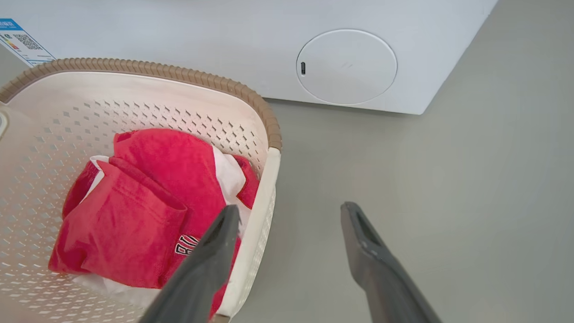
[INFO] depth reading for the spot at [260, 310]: 0.30 m
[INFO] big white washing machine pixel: [213, 22]
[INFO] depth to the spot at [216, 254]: 0.08 m
